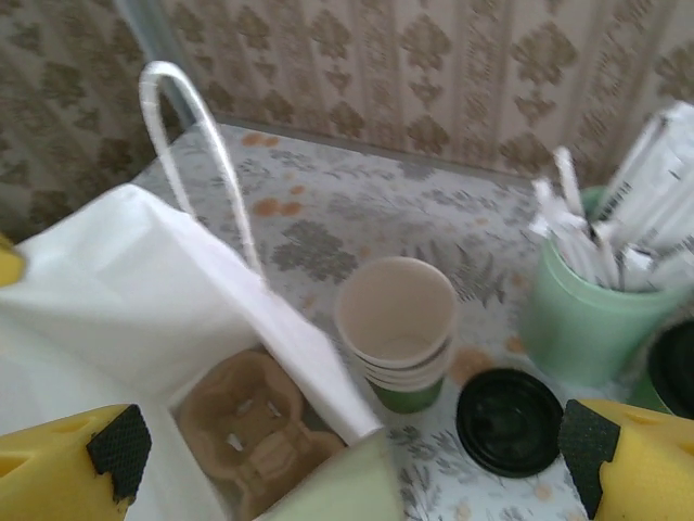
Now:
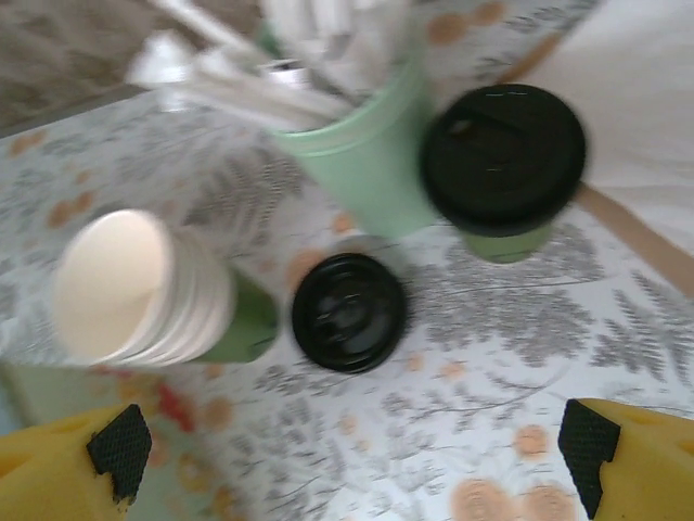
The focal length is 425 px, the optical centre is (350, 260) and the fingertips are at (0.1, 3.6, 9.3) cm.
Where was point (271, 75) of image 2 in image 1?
[632, 253]
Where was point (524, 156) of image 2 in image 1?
out of view
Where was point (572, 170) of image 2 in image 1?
out of view
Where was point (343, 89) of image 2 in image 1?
[651, 280]
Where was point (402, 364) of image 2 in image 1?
[533, 488]
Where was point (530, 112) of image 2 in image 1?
out of view
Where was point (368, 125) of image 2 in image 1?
[632, 305]
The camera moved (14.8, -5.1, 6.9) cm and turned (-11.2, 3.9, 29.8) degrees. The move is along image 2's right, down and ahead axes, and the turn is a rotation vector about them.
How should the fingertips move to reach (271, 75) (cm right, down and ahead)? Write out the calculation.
In image 1: (632, 253)
Lens distortion: small
Without the rotation = (632, 253) rotated by (11.2, -3.9, -29.8) degrees = (545, 38)
Parallax in x = 545 - 271 = 274 px
Pixels from centre = 545 - 350 = 195 px
Depth = (focal length · move right - pixels from centre · move ahead) / parallax = (425 · 14.8 - 195 · 6.9) / 274 = (6290 - 1345.5) / 274 = 4944.5 / 274 = 18.0 cm
Right of the camera = (x - centre x) · depth / focal length = (271 - 350) · 18.0 / 425 = -3.3 cm
Down from the camera = (y - centre y) · depth / focal length = (75 - 260) · 18.0 / 425 = -7.8 cm
From the fingertips = (right, down, depth) - fingertips = (-3.3, -7.8, 18.0) - (0.1, 3.6, 9.3) = (-3.4, -11.4, 8.7) cm
Between the fingers? no
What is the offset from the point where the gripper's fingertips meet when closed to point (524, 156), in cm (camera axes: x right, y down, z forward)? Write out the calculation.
In image 1: out of view, so can't triangulate
Depth ≈ 21.0 cm
Right of the camera = (x - centre x) · depth / focal length = (524 - 350) · 21.0 / 425 = 8.6 cm
Down from the camera = (y - centre y) · depth / focal length = (156 - 260) · 21.0 / 425 = -5.1 cm
From the fingertips = (right, down, depth) - fingertips = (8.6, -5.1, 21.0) - (0.1, 3.6, 9.3) = (8.5, -8.7, 11.7) cm
Between the fingers? no
